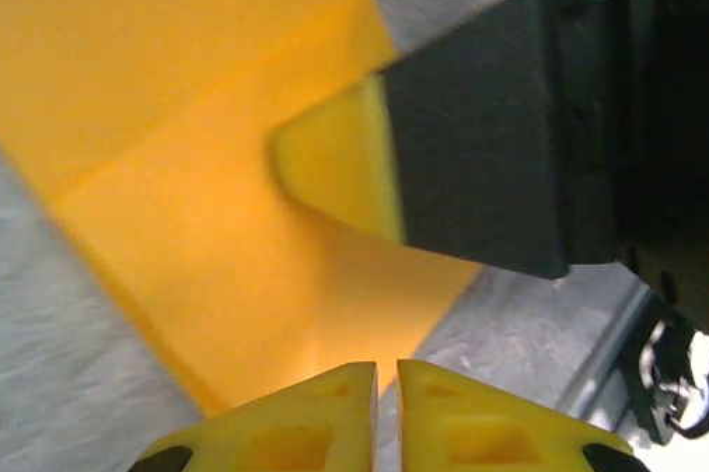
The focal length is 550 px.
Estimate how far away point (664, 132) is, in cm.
10.3
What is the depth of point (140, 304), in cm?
11.9
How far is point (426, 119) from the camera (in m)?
0.107
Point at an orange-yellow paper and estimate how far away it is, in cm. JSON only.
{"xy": [135, 7], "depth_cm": 11.4}
